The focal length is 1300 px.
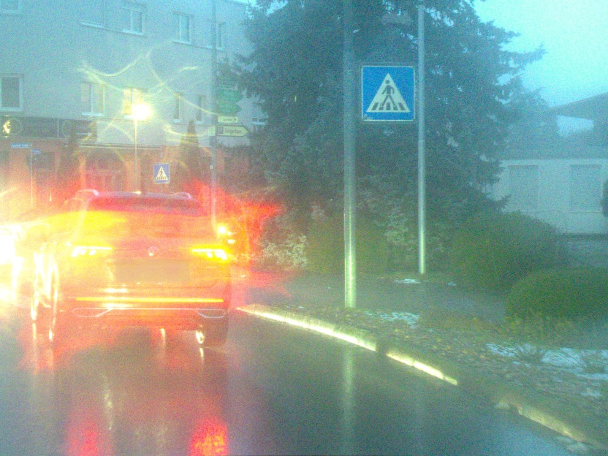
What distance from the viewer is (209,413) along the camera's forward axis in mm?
12619

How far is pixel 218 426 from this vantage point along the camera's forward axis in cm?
1266

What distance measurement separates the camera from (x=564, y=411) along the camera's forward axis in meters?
9.15

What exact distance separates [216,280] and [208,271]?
12cm

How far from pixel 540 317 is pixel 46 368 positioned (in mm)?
5626

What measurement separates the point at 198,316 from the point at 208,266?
19.4 inches

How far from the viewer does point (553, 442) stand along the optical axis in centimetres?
873

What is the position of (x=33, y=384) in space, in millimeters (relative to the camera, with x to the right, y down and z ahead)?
(-2522, 1448, 12135)

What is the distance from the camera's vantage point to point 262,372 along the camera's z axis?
40.8 feet

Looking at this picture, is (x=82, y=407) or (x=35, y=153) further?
(x=35, y=153)

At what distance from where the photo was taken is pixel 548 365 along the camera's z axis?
12.5m

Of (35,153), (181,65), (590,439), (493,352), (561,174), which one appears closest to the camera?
(590,439)

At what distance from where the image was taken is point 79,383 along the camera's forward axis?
12271 millimetres

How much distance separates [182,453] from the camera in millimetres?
12616

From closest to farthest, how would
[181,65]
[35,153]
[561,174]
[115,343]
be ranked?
1. [115,343]
2. [35,153]
3. [561,174]
4. [181,65]

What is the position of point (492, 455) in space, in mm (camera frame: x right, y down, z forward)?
(1192, 1425, 8234)

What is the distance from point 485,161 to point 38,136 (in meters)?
21.7

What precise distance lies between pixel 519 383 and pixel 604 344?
1726 mm

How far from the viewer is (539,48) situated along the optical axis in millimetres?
30396

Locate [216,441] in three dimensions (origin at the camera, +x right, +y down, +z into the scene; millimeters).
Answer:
(-853, 2054, 12632)

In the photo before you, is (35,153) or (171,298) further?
(35,153)

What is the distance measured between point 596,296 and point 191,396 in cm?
474

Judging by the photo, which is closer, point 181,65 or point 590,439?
point 590,439
